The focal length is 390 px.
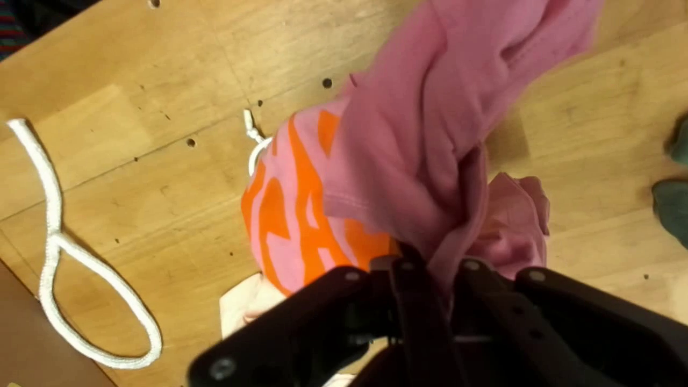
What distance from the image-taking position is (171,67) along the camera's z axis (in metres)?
0.388

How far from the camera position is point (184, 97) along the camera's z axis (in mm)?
398

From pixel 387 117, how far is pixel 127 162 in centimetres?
39.5

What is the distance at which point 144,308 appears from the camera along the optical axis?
0.510 metres

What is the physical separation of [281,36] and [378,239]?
27.5 centimetres

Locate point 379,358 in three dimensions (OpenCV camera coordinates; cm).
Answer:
(0.8, 3.7, 9.0)

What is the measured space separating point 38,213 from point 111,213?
0.098 metres

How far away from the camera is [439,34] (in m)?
0.129

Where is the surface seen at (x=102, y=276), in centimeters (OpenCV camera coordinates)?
(-30.3, 10.1, 49.2)

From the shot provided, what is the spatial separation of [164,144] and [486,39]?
15.00 inches

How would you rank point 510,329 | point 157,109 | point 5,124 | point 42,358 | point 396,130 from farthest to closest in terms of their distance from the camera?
1. point 42,358
2. point 5,124
3. point 157,109
4. point 396,130
5. point 510,329

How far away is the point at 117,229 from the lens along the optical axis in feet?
1.550

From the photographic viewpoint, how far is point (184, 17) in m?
0.369

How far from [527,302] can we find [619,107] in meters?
0.328

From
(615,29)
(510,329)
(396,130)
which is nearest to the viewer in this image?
(510,329)

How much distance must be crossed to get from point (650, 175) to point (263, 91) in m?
0.370

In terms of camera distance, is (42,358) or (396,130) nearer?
(396,130)

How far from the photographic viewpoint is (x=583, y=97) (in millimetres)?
346

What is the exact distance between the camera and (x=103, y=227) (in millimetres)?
474

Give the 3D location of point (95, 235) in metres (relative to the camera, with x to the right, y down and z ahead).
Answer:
(-0.305, 0.049, 0.481)

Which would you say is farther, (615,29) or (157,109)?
(157,109)

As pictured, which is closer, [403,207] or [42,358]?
[403,207]

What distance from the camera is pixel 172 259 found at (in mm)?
477
